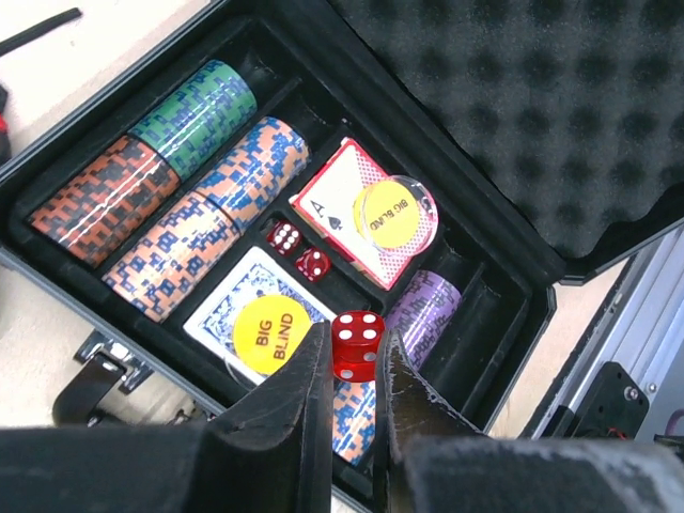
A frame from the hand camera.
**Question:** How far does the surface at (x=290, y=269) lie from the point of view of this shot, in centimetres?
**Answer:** 30.8 cm

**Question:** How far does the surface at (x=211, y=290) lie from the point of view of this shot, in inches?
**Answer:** 11.2 in

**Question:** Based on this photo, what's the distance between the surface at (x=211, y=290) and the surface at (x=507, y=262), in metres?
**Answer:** 0.217 m

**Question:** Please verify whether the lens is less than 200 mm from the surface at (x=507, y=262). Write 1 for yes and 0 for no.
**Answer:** 0

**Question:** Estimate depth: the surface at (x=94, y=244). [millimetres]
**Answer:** 249 mm

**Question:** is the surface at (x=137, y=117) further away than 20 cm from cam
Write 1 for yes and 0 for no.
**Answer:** 1

